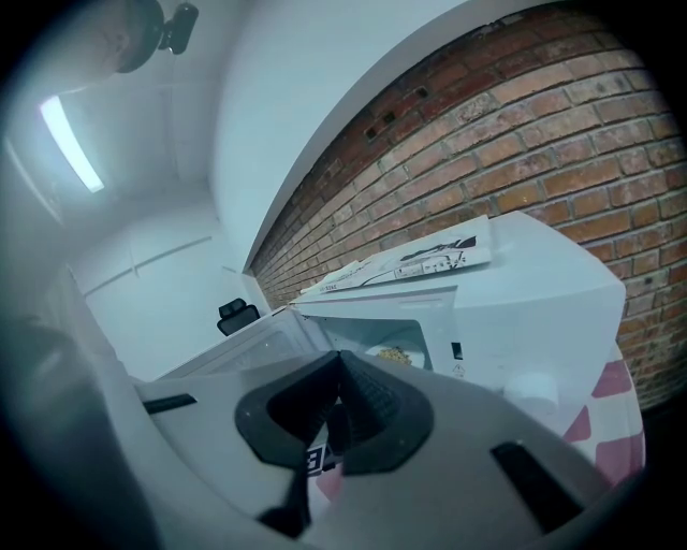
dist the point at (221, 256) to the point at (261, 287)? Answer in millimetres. 756 mm.
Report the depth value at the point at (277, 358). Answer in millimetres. 320 mm.
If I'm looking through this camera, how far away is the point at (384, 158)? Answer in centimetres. 42.6 cm.
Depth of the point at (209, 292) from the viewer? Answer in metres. 1.839 m.
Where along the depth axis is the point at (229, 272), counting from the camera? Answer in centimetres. 204.0 cm.
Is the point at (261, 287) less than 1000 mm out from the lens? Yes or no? No.
